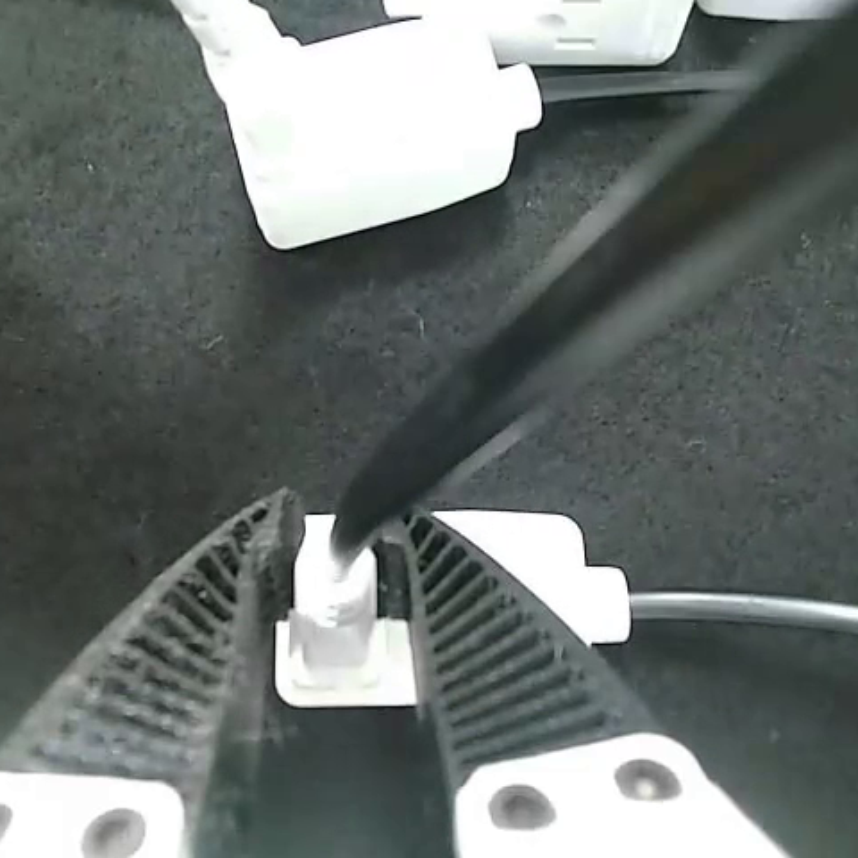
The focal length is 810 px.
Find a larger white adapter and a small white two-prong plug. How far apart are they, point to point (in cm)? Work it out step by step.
Larger white adapter: at (372, 134), depth ≈ 13.9 cm
Small white two-prong plug: at (338, 617), depth ≈ 11.5 cm
Gap across the image ≈ 7.7 cm
Depth gap = 13.9 - 11.5 = 2.4 cm
Total distance = √(gap across the image² + depth gap²) = √(7.7² + 2.4²) = 8.1 cm
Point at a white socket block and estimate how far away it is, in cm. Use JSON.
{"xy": [522, 546], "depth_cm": 13.3}
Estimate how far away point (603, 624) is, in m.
0.129
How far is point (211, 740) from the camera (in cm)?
8.4
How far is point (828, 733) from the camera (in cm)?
13.8
